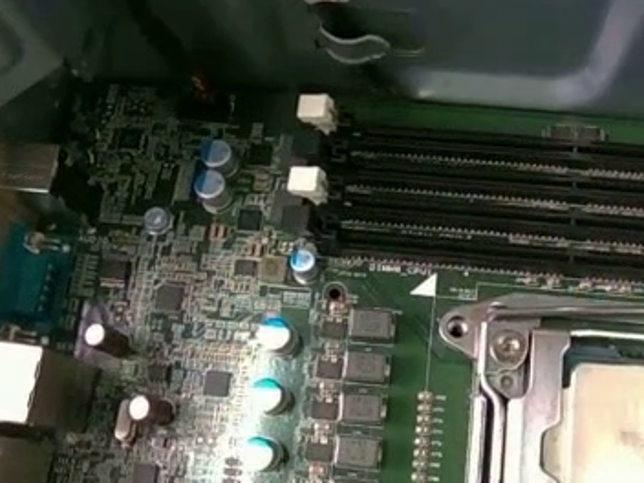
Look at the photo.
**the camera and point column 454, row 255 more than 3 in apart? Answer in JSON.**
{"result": true}

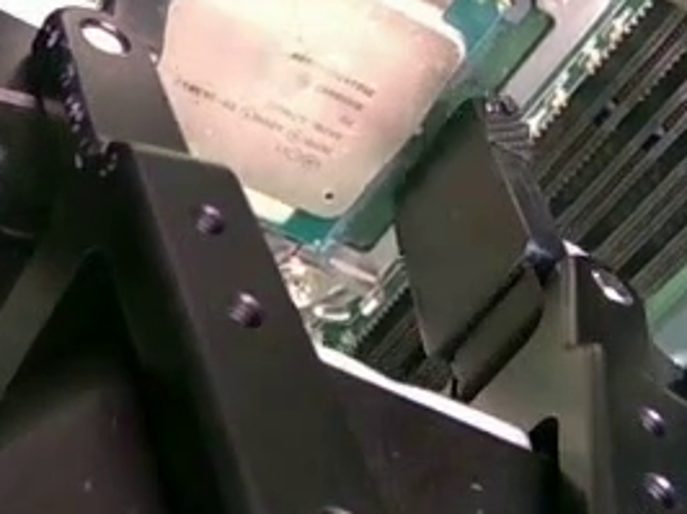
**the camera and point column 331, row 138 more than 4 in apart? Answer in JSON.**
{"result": true}

